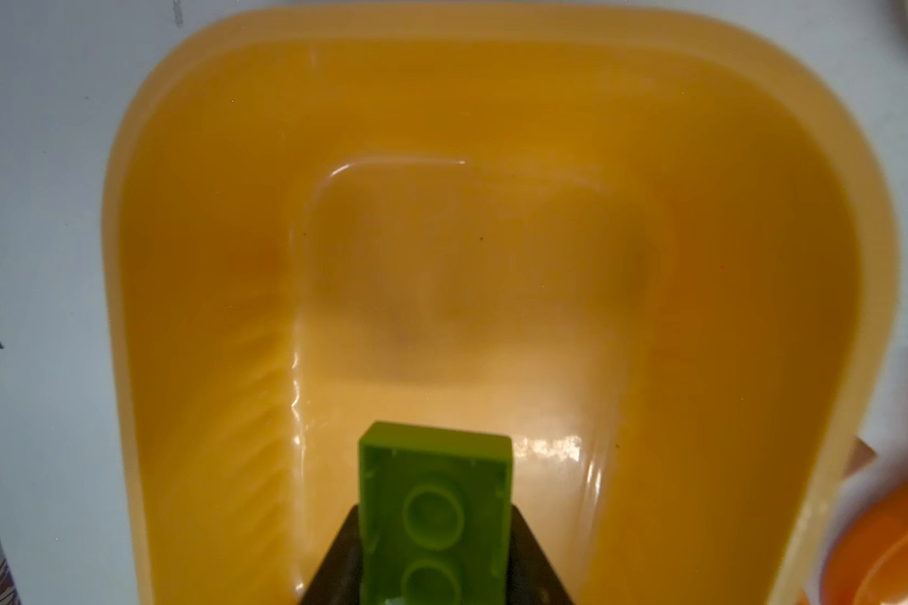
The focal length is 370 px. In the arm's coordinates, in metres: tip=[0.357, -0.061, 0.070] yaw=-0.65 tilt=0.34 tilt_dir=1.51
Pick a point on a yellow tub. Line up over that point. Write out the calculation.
Yellow tub: pixel (538, 222)
Where the gripper would land: (428, 525)
Error right in the picture: about 0.029 m
Error up in the picture: about 0.072 m
Picture right, in the arm's axes = (cos(yaw), sin(yaw)) = (cos(-0.65), sin(-0.65)) = (0.796, -0.605)
Picture up, in the arm's axes = (-sin(yaw), cos(yaw)) = (0.605, 0.796)
Move = error right * picture right + error up * picture up = 0.029 * (0.796, -0.605) + 0.072 * (0.605, 0.796) = (0.067, 0.040) m
Target = tip + move = (0.357, -0.061) + (0.067, 0.040) = (0.424, -0.021) m
Distance to move = sqrt(0.067^2 + 0.040^2) = 0.078 m
Lined up before the move (within 0.02 m)? 0.078 >= 0.02, so no
